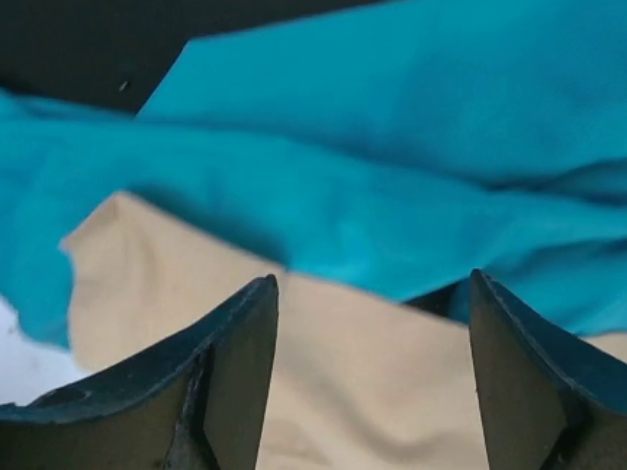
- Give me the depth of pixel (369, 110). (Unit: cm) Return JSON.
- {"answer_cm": 23.3}
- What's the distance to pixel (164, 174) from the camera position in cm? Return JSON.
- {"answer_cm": 23.8}
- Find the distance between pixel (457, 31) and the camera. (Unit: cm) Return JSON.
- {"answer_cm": 22.5}
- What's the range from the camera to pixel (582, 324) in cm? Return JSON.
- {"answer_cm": 24.1}
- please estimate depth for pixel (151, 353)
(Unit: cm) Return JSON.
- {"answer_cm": 9.7}
